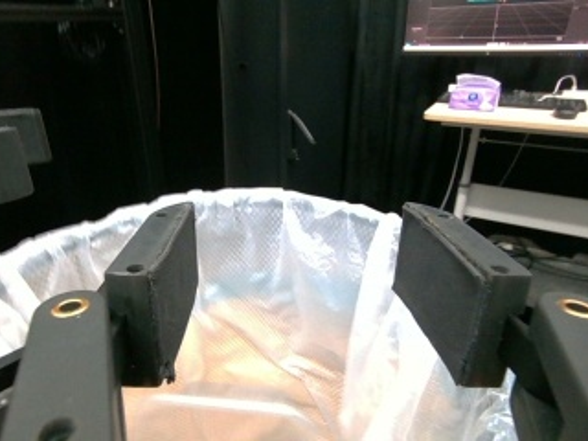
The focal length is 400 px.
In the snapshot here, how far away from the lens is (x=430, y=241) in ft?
0.310

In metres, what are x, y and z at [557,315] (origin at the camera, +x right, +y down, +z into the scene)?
(0.044, 0.016, 0.069)

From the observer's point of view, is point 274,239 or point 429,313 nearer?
point 429,313

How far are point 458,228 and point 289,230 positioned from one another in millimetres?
191

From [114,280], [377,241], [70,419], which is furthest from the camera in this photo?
[377,241]

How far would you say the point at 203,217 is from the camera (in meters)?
0.285

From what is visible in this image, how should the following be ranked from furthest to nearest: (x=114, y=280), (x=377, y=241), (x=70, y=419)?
(x=377, y=241)
(x=114, y=280)
(x=70, y=419)

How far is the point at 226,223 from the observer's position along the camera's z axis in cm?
28.6

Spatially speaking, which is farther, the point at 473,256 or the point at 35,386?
the point at 473,256

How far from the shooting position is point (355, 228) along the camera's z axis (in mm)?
271

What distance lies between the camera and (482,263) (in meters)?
0.079

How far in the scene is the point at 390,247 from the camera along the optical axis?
0.835ft

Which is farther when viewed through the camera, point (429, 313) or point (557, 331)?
point (429, 313)

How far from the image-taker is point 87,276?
0.231 metres

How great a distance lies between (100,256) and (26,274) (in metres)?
0.042

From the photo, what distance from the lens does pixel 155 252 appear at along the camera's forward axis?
7.8 centimetres

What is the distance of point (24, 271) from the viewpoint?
0.666 ft

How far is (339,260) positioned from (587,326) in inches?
8.41

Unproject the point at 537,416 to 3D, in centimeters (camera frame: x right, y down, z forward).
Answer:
(4.1, 3.3, 7.0)

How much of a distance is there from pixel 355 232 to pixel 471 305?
0.192m

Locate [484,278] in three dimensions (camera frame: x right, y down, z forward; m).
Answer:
(0.036, 0.011, 0.078)
